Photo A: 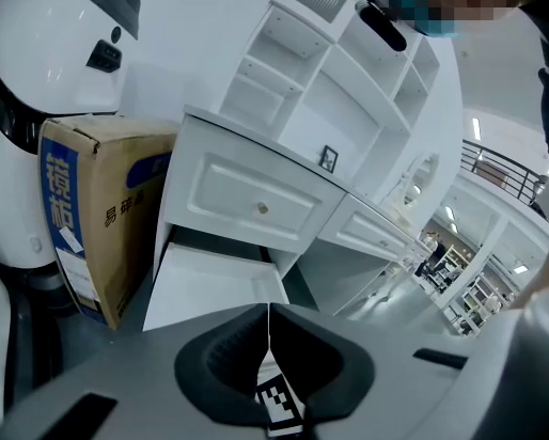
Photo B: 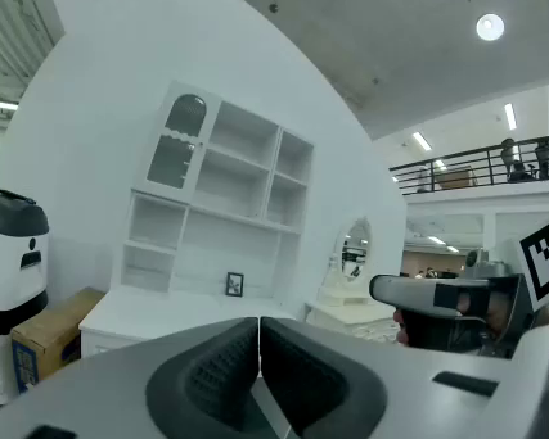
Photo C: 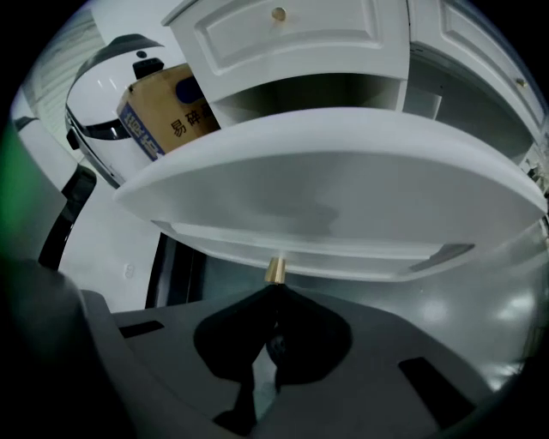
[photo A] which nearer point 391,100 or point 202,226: point 202,226
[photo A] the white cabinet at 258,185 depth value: 13 inches
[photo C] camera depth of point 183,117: 10 inches
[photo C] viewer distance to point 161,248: 17 inches
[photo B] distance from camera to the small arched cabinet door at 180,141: 36 inches
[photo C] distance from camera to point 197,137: 12 inches
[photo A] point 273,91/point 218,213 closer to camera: point 218,213
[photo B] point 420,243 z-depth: 218 inches
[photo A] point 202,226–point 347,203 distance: 15 inches
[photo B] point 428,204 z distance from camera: 161 inches
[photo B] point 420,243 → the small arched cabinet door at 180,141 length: 280 inches
